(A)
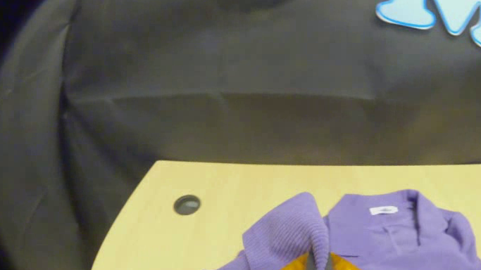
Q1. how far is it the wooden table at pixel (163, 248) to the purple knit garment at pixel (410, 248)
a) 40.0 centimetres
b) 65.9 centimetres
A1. a

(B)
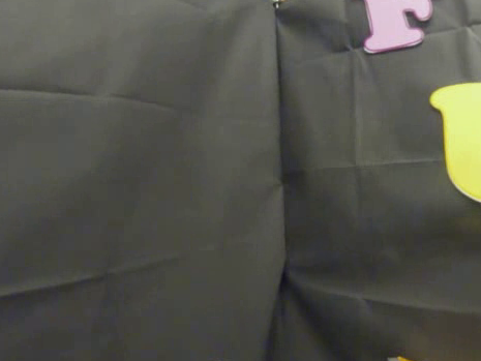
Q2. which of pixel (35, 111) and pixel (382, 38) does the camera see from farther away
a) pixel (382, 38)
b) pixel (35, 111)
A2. a

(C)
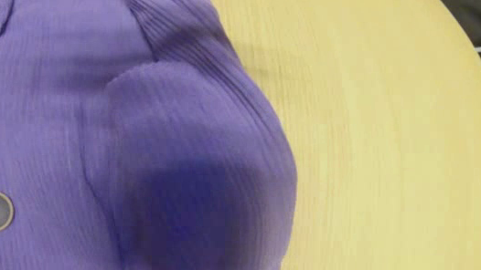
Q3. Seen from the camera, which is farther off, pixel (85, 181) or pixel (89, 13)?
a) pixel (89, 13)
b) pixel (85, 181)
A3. a

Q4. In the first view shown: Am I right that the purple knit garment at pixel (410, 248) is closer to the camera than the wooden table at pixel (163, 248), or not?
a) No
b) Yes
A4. b

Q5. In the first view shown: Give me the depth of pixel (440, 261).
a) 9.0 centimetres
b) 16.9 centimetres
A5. b

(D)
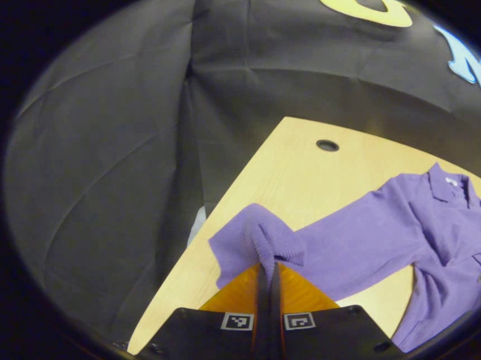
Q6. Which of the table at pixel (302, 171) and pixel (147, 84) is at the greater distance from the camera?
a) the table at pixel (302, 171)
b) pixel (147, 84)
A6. b

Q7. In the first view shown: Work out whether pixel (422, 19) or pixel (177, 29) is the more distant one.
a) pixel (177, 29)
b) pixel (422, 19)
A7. a

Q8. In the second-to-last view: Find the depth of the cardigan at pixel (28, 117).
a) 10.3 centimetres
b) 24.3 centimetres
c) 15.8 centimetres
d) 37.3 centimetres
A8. a

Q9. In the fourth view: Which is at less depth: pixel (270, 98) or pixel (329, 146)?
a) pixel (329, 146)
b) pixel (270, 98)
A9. a

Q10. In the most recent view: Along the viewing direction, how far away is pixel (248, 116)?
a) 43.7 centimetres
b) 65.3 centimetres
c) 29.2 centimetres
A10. b

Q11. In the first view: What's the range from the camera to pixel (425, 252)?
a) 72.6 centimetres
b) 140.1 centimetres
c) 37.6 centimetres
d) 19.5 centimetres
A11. d

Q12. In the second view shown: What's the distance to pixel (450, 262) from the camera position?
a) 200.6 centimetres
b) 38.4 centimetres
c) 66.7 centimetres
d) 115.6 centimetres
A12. c

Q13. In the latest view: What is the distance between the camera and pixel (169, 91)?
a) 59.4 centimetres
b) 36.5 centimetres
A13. a

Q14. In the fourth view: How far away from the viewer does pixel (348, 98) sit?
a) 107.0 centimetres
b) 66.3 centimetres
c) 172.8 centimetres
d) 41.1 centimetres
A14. d

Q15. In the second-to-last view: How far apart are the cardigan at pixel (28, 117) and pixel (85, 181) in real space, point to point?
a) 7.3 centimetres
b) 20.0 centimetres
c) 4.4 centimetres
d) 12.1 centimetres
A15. c

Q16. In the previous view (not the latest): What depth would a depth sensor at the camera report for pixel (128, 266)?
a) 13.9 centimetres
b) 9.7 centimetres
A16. b

